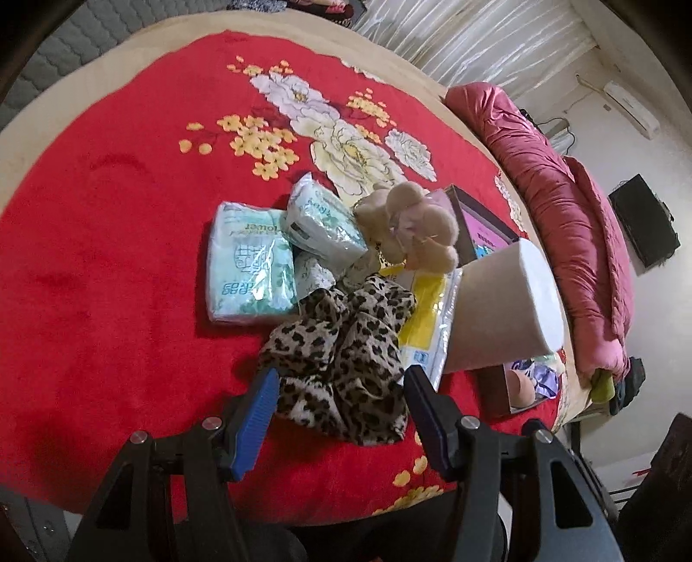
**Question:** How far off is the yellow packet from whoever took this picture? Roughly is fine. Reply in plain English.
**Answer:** About 16cm.

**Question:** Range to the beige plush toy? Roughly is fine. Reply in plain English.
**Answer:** I'd estimate 17cm.

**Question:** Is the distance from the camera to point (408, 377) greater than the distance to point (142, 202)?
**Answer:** No

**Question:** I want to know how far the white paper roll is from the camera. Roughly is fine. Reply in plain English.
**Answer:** 15cm.

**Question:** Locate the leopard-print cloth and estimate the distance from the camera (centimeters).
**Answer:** (342, 359), 13cm

